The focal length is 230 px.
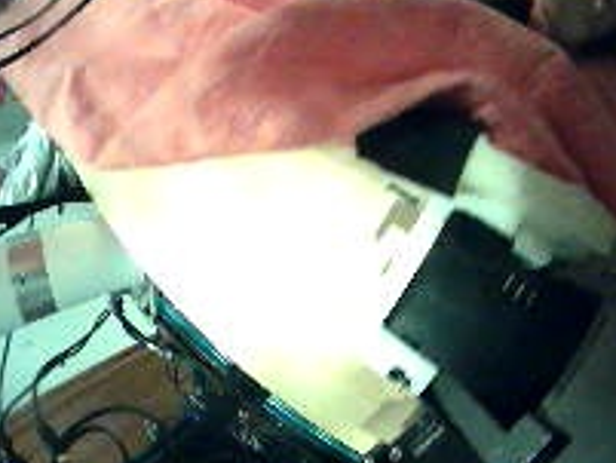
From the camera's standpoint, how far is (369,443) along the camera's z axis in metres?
0.083

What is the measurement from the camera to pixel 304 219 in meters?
0.083

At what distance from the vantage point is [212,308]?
121 mm

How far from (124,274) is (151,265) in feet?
0.421

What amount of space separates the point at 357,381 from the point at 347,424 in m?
0.032

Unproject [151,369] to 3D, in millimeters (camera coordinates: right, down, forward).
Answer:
(-998, 813, 1116)

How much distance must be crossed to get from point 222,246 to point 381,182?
7.8 centimetres

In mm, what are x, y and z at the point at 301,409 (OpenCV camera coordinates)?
(-5, 94, 101)

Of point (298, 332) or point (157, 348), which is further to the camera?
point (157, 348)

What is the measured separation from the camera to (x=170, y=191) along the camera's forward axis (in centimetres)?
12.5

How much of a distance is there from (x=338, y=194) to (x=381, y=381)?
73 mm

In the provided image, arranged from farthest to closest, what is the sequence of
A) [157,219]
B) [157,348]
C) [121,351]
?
[121,351], [157,348], [157,219]

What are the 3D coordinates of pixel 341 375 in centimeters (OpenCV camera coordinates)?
(1.4, 6.0, 8.5)

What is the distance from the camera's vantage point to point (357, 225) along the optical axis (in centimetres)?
7.4

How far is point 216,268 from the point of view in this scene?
113 millimetres

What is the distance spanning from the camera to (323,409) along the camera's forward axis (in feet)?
0.306

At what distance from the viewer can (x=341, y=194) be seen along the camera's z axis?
7.5 cm

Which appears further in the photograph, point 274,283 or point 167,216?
point 167,216

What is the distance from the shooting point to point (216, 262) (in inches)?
4.40

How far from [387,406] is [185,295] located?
0.131 m

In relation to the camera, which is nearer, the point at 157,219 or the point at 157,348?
the point at 157,219

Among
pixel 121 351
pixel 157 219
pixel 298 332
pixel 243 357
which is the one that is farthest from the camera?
pixel 121 351

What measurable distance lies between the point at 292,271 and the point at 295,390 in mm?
66
